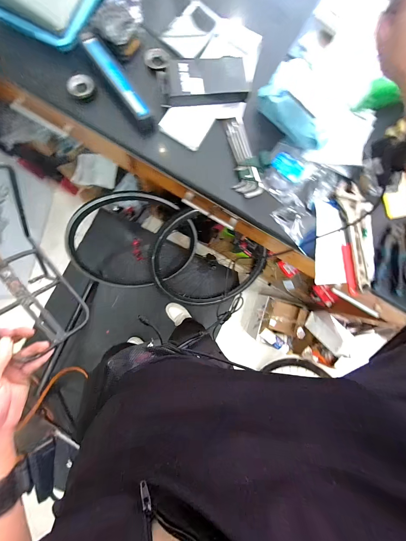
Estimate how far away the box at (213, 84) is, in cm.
54.2
